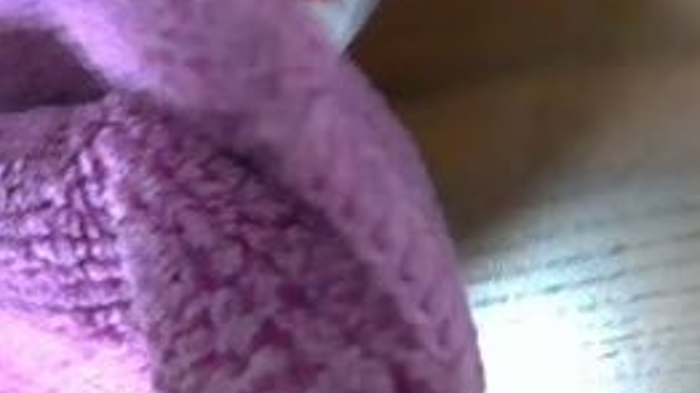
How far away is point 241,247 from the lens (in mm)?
105

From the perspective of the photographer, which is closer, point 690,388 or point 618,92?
point 618,92

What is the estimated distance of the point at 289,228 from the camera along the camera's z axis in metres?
0.11

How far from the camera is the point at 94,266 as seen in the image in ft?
0.46

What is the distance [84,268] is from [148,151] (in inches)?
1.17

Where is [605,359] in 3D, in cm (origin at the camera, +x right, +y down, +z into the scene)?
(4.5, 2.9, 15.3)

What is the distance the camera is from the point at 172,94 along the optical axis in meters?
0.12

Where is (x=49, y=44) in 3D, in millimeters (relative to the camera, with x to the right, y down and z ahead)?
(-48, -24, 137)

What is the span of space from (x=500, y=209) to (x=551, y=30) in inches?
1.22

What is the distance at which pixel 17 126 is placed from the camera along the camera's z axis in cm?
14.3

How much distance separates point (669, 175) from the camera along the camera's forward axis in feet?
0.44

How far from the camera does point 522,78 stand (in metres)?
0.13

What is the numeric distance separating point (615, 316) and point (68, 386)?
4.02 inches

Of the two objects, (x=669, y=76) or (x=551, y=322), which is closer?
(x=669, y=76)

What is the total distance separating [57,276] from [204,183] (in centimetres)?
4.2

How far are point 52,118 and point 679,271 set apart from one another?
105 mm

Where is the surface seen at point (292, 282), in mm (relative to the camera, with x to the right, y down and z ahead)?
(-7, 10, 101)

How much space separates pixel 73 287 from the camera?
14.2cm

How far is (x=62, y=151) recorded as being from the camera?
136mm

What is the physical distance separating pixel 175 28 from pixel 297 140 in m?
0.03
